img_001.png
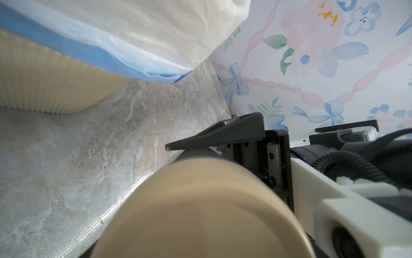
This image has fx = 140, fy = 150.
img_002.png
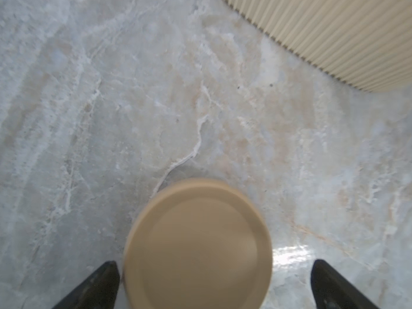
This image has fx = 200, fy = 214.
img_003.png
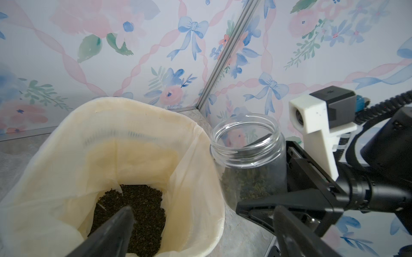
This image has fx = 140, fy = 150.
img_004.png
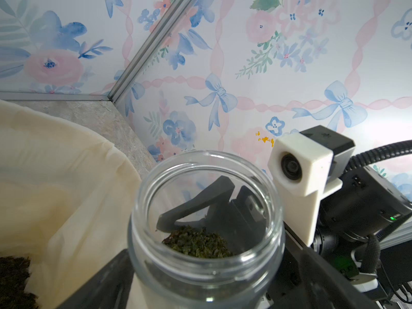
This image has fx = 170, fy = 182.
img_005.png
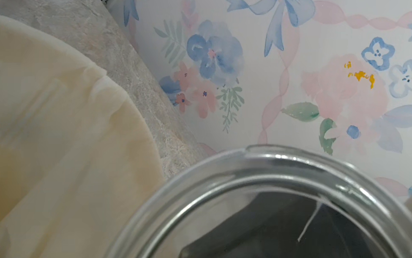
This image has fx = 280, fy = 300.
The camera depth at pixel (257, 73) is 644 millimetres.
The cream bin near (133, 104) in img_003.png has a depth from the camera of 284 millimetres.
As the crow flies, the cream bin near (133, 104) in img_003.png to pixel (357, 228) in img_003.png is 845 millimetres.
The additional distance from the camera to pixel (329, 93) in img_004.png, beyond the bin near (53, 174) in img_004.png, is 285 millimetres.
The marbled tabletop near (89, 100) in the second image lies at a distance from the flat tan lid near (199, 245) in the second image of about 103 millimetres.
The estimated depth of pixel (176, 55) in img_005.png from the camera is 735 millimetres.
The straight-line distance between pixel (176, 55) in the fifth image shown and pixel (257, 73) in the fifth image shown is 217 millimetres.
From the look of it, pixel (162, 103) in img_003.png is 747 millimetres from the camera.
